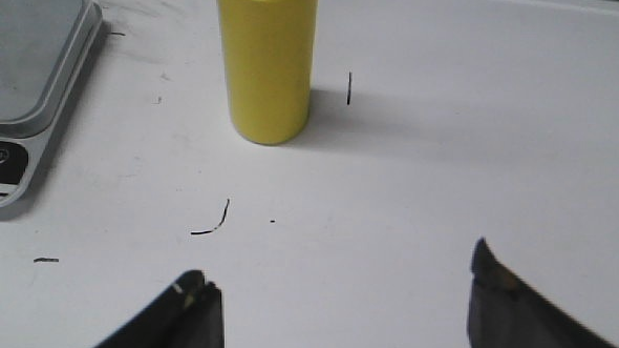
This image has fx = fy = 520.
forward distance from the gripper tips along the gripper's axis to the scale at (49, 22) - 31.7cm
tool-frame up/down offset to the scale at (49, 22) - up 3.0cm
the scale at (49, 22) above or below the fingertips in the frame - above
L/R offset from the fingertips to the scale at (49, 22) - left 22.5cm
